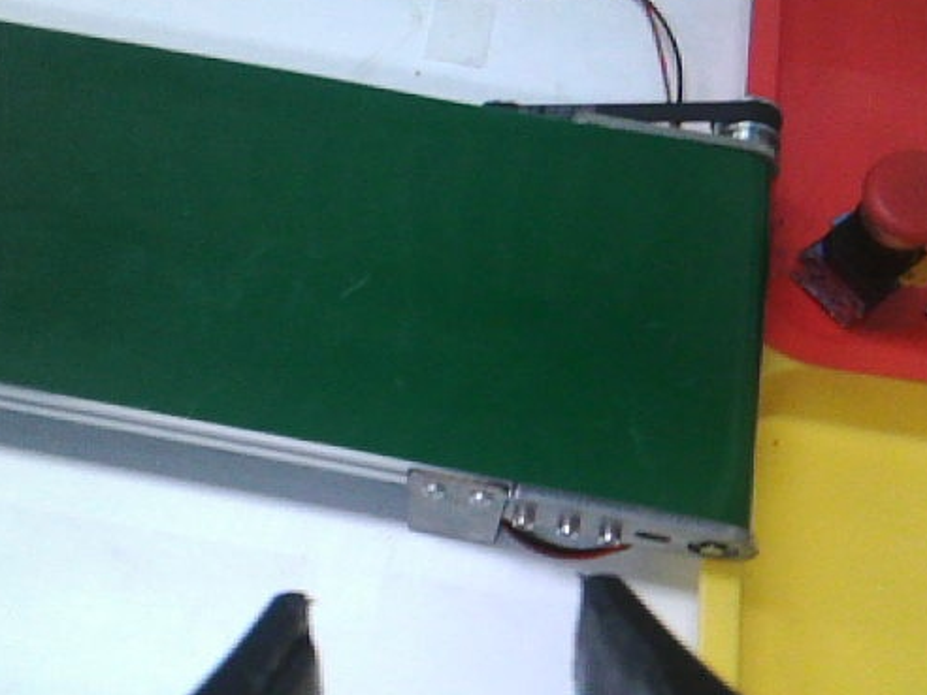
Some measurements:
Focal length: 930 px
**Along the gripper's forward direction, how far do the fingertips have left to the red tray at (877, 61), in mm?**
Close to 384 millimetres.

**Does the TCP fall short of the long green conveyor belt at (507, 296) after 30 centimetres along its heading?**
No

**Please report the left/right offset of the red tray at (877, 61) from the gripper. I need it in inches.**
It's 8.1 inches to the right.

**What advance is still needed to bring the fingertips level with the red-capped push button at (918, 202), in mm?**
235 millimetres ahead.

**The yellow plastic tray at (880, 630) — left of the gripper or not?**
No

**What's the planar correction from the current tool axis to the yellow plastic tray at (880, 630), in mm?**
The sideways and vertical offset from the gripper's axis to the yellow plastic tray at (880, 630) is 162 millimetres to the right and 132 millimetres down.

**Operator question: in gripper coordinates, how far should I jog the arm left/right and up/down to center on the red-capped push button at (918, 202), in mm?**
You'd move 164 millimetres to the right and 21 millimetres up.

